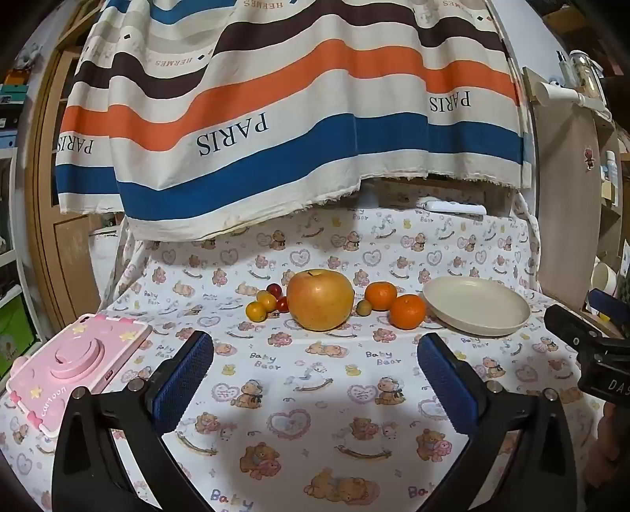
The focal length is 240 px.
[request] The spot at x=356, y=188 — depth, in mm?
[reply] 322 millimeters
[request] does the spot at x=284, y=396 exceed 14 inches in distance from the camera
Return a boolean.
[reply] False
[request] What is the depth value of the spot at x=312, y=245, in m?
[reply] 0.432 meters
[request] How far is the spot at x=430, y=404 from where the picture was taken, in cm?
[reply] 17.6 centimeters
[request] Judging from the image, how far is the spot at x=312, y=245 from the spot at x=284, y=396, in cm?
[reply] 28.0 centimeters
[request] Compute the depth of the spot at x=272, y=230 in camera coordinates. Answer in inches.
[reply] 16.6 inches
